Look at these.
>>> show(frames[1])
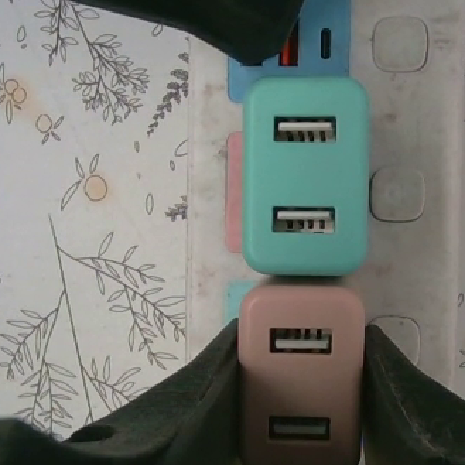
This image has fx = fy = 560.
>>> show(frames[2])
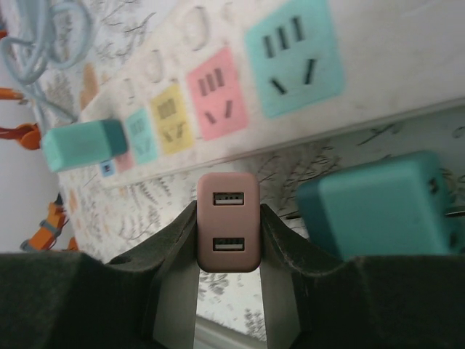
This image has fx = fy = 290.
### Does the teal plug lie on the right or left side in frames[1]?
Right.

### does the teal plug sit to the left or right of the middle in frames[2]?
Left.

